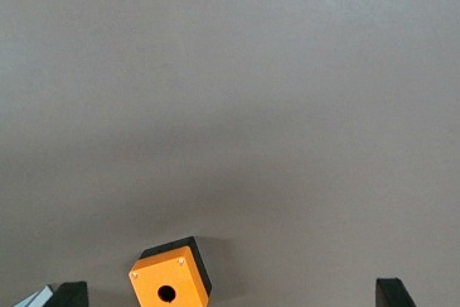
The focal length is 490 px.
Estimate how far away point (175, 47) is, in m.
0.601
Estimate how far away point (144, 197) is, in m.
0.632
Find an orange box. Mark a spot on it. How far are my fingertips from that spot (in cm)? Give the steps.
Where the fingertips would meet: at (233, 288), depth ≈ 16.4 cm
Orange box: at (170, 282), depth ≈ 58.5 cm
Ahead = object depth − fingertip depth = 58.5 − 16.4 = 42.1 cm
Right of the fingertips ≈ -10.3 cm
Down from the fingertips ≈ 14.6 cm
Total distance = √(ahead² + right² + down²) = √(42.1² + (-10.3)² + 14.6²) = 45.7 cm
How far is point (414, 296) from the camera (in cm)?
63.4
